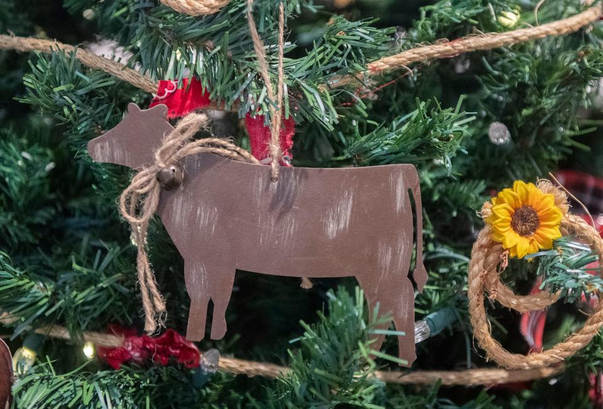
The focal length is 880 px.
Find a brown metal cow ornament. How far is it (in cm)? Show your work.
Position in the image: (281, 224)
Opposite edges: (90, 154), (422, 265)
Size in the image = √((422 − 90)² + (265 − 154)²) = 350 px
Physical size ≈ 13.0 cm
Distance from the camera = focal length × physical size / size in the image = 880 × 13.0 / 350 = 32.7 cm
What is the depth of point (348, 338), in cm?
28.7
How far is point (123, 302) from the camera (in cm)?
36.7
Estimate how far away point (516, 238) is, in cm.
32.5
